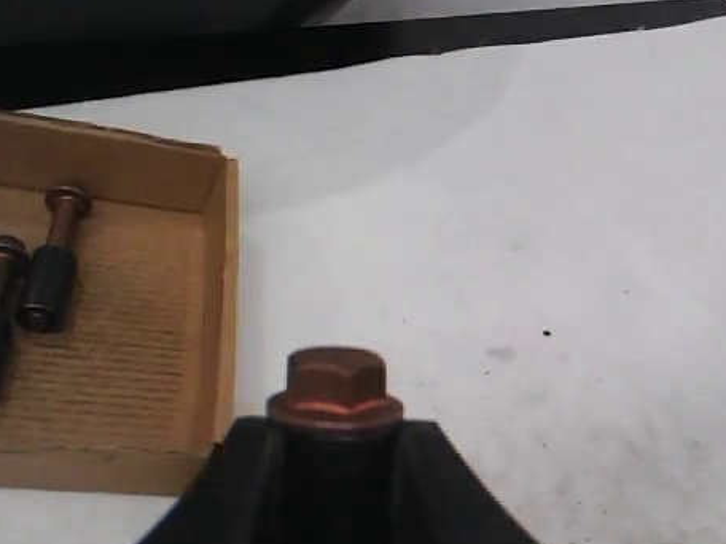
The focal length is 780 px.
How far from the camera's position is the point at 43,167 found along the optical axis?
14.17 inches

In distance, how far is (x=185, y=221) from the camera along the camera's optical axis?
1.251 feet

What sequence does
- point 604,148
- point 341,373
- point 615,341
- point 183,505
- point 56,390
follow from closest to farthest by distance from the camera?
point 183,505, point 341,373, point 56,390, point 615,341, point 604,148

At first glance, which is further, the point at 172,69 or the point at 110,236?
the point at 172,69

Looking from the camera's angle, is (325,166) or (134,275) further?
(325,166)

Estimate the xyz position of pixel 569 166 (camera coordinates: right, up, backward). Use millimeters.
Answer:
(133, 68, -514)

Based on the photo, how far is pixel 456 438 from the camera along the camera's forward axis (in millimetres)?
348

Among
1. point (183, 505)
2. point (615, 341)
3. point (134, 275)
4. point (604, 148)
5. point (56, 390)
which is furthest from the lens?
point (604, 148)

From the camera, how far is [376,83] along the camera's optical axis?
51.6 centimetres

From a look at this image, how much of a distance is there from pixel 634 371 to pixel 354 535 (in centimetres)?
32.9

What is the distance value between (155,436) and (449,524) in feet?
0.778

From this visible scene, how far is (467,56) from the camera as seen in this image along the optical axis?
1.880ft

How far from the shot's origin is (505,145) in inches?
20.11

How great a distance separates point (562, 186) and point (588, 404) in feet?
0.541

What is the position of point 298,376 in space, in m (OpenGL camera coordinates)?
(-0.009, -0.015, -0.113)

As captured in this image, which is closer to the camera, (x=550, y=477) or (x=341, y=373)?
(x=341, y=373)

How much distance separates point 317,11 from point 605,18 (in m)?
0.288

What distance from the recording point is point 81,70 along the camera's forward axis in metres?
0.439

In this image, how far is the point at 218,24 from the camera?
0.486m

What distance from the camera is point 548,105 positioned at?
55.9 centimetres

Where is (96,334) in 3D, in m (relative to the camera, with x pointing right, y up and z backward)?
(-0.112, -0.026, -0.326)

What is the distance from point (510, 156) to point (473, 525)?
0.437 metres

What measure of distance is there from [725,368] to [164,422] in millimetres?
294
